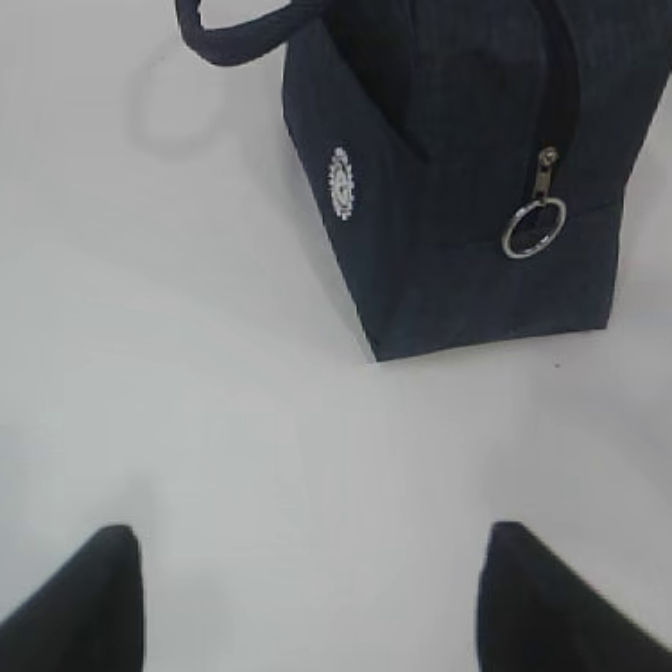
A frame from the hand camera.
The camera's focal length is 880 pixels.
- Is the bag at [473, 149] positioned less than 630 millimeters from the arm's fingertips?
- Yes
